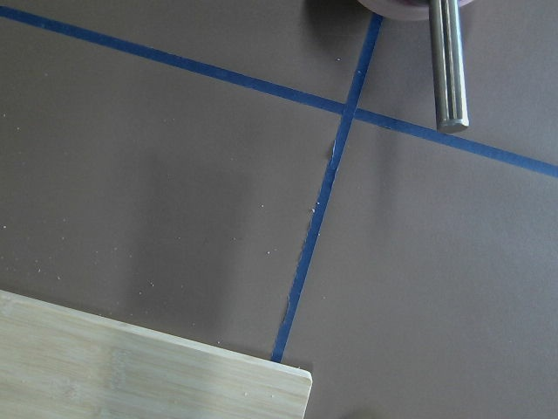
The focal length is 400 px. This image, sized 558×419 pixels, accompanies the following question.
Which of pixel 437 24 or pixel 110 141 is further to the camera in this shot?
pixel 110 141

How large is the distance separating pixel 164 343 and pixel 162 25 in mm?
286

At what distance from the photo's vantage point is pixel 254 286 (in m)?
0.372

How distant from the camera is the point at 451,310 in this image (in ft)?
1.221

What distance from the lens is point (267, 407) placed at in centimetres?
36.3

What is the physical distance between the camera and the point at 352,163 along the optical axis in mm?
369

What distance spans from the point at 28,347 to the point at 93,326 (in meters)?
0.062

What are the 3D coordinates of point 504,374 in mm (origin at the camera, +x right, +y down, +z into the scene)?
(209, 155, 374)

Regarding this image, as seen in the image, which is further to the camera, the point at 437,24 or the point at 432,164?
the point at 432,164

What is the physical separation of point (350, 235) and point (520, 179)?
16.4 cm

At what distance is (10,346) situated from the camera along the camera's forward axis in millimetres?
359

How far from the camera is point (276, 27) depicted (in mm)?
365

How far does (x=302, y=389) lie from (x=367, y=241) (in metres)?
0.146

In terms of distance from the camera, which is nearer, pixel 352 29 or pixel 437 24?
pixel 437 24

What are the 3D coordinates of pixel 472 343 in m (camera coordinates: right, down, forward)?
(0.178, 0.125, 0.373)

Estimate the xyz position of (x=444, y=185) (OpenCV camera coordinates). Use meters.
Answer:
(0.150, -0.021, 0.369)

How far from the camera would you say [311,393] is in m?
0.374

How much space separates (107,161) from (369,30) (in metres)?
0.266

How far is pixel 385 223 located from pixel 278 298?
0.120 meters

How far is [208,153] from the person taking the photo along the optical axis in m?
0.369

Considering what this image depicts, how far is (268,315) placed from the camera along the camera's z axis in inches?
14.69
